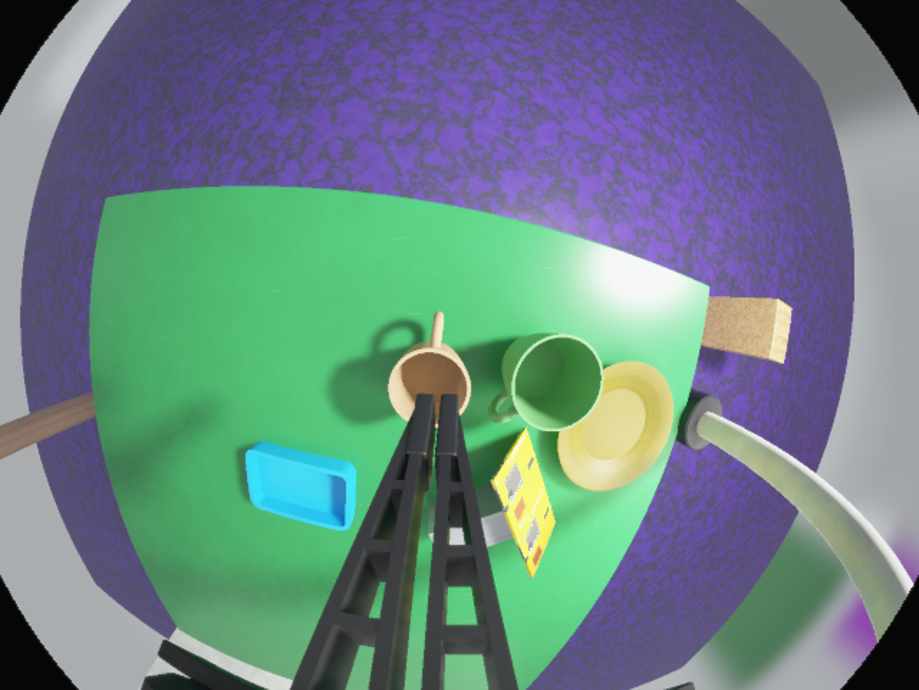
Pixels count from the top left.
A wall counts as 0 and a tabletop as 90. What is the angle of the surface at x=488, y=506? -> roughly 1 deg
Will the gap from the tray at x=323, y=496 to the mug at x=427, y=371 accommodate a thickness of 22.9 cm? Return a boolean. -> false
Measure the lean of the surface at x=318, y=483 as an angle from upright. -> roughly 90 deg
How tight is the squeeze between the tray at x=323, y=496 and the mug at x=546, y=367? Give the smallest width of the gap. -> roughly 17.9 cm
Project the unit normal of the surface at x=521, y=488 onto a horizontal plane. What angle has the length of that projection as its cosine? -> roughly 34 deg
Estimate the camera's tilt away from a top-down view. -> roughly 9 deg
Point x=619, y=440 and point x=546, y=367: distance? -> roughly 15.8 cm
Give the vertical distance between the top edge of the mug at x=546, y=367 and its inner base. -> roughly 7.8 cm
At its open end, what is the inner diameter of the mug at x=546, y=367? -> roughly 8.7 cm
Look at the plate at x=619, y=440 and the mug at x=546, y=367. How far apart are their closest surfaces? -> roughly 1.5 cm
